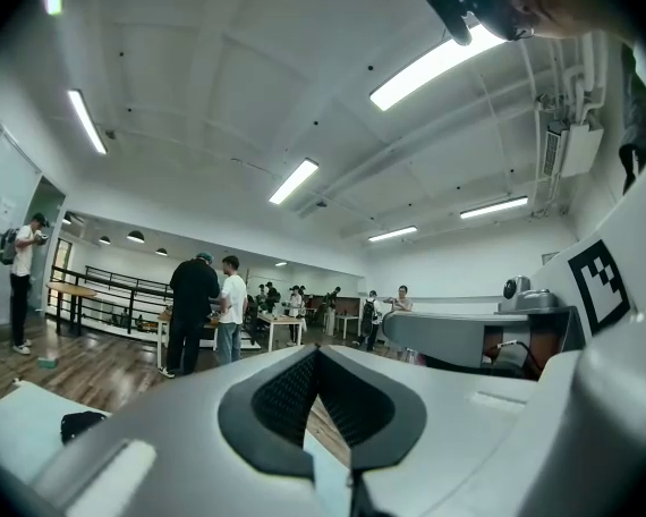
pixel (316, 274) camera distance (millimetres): 7069
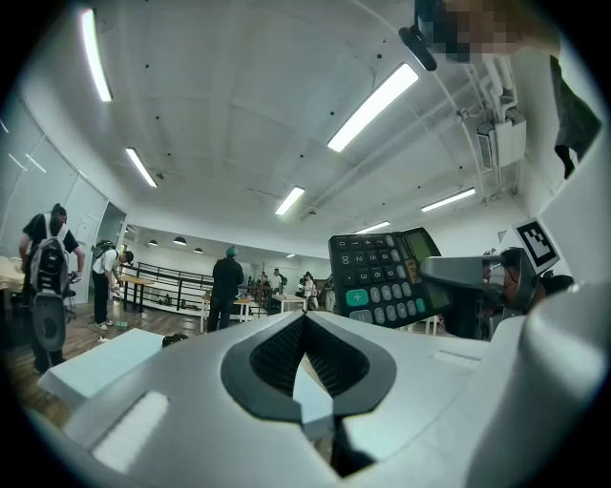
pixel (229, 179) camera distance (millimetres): 3317
